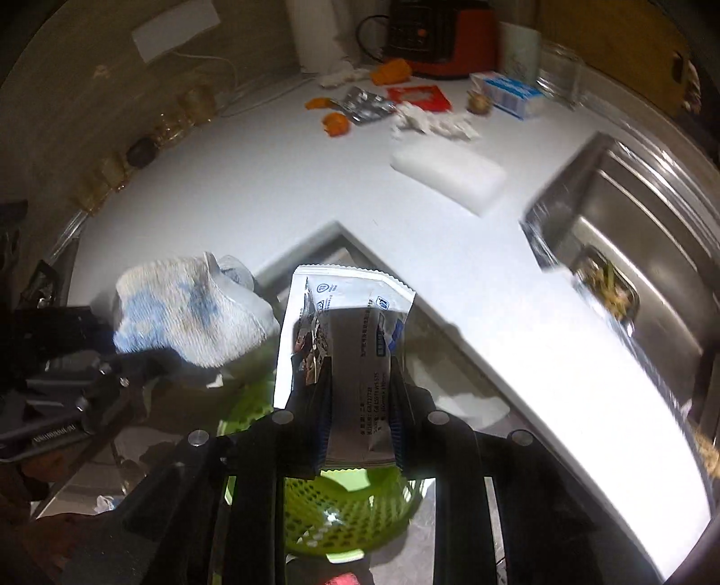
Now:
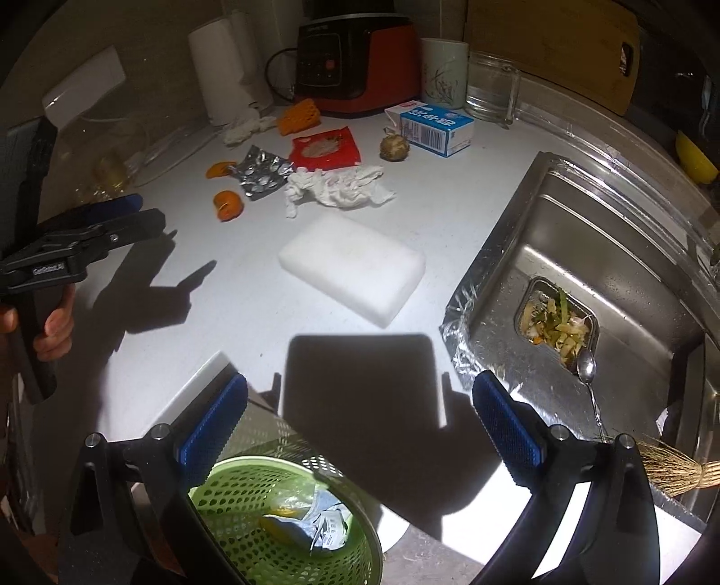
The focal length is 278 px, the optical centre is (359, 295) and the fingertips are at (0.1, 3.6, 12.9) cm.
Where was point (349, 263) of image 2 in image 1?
[455, 167]
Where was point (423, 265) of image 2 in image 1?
[508, 180]
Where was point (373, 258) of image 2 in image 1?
[473, 166]
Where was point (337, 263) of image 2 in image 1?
[446, 166]
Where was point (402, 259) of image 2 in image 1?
[495, 169]
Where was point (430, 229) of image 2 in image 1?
[511, 162]
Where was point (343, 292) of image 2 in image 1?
[451, 185]
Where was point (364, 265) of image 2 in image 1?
[467, 170]
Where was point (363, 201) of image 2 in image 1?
[458, 134]
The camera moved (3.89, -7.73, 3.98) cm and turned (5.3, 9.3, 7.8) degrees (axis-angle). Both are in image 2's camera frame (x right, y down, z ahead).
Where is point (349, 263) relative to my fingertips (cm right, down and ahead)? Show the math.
Same point in image 1: (455, 167)
Lens distortion: too large to triangulate
Depth by eye ≈ 19.0 cm
Right of the camera = (x − centre x) × depth / focal length = (349 − 359) × 19.0 / 278 = -0.7 cm
Down from the camera = (y − centre y) × depth / focal length = (263 − 295) × 19.0 / 278 = -2.2 cm
Offset = (right, down, depth) − fingertips = (-0.7, -2.2, 19.0) − (0.1, 3.6, 12.9) = (-0.8, -5.8, 6.1) cm
Is that point where the fingertips would close? no
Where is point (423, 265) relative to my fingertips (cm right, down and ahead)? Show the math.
Same point in image 1: (508, 180)
Lens distortion: too large to triangulate
Depth by eye ≈ 19.2 cm
Right of the camera = (x − centre x) × depth / focal length = (423 − 359) × 19.2 / 278 = 4.4 cm
Down from the camera = (y − centre y) × depth / focal length = (265 − 295) × 19.2 / 278 = -2.1 cm
Offset = (right, down, depth) − fingertips = (4.4, -2.1, 19.2) − (0.1, 3.6, 12.9) = (4.3, -5.7, 6.3) cm
Is that point where the fingertips would close? no
